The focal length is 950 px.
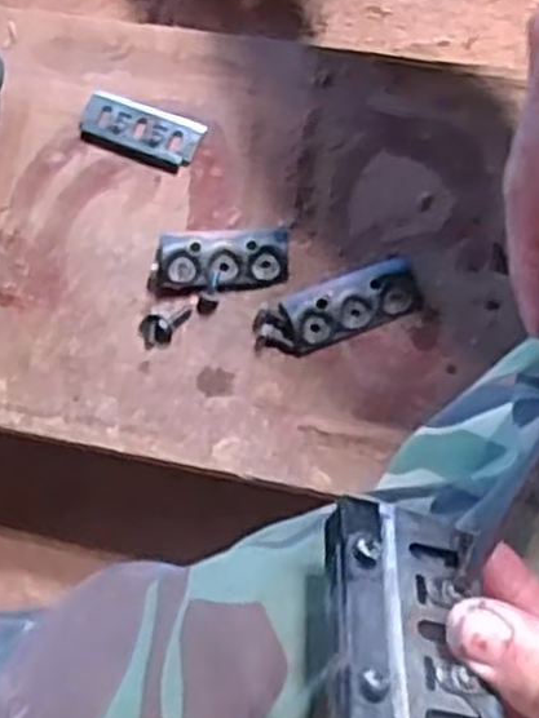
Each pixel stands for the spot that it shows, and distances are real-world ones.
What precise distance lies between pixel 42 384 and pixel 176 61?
22.8cm

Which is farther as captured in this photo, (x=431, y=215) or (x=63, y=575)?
(x=63, y=575)

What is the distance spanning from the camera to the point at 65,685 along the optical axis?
1.024 ft

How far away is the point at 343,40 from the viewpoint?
0.70 meters

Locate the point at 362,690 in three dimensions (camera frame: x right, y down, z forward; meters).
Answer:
(0.025, 0.090, 0.273)

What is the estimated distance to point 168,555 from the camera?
2.104 ft

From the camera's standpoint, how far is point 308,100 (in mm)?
599

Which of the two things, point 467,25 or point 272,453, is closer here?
point 272,453

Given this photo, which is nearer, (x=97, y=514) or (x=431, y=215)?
(x=431, y=215)

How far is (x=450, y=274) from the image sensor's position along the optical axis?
0.57 metres

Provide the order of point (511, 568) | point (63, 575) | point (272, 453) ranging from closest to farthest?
1. point (511, 568)
2. point (272, 453)
3. point (63, 575)

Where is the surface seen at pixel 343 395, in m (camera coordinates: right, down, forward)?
(0.044, 0.021, 0.576)

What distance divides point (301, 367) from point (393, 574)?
0.28 m

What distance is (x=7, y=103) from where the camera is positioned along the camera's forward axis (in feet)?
2.00

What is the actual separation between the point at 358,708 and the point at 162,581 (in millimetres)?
96

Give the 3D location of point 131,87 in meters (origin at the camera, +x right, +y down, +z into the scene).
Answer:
(-0.091, -0.179, 0.607)

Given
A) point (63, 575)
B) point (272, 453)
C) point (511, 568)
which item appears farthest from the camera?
point (63, 575)

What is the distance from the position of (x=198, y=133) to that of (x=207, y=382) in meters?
0.16

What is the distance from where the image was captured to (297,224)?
58.9 centimetres

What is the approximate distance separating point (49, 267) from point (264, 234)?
0.450 feet

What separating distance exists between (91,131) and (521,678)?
0.44 metres

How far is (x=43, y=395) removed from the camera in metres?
0.58

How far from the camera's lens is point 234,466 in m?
0.57
